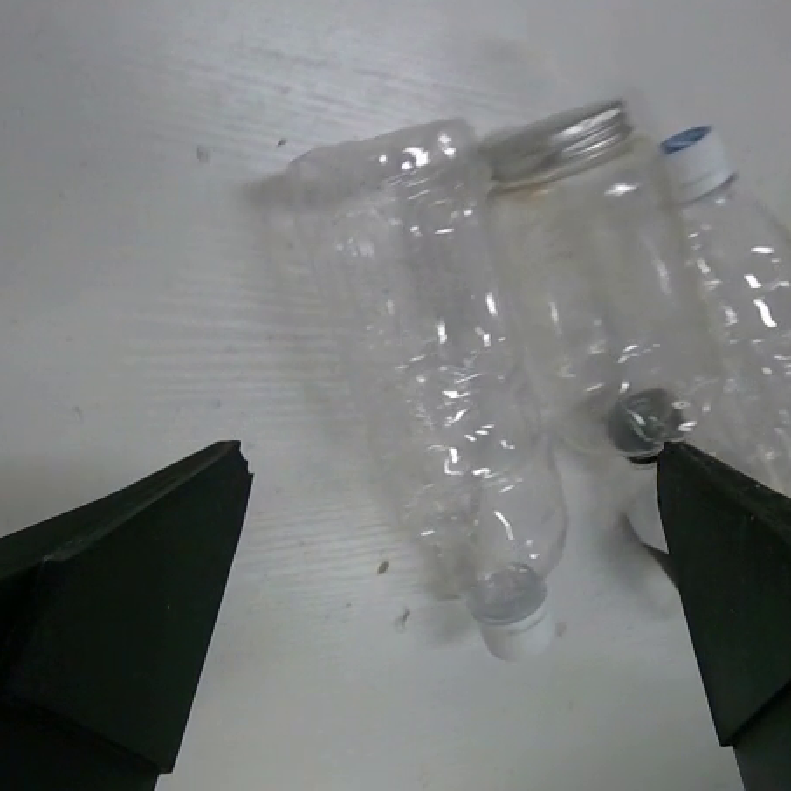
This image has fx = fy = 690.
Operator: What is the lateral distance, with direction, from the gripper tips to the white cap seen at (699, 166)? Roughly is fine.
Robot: 0.10m to the right
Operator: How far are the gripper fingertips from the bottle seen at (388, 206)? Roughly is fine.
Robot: 0.14m
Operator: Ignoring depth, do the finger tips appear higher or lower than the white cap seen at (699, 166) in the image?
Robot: lower
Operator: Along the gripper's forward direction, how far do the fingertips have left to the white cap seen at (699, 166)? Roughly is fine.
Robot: 0.16m
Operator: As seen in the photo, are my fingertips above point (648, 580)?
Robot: yes
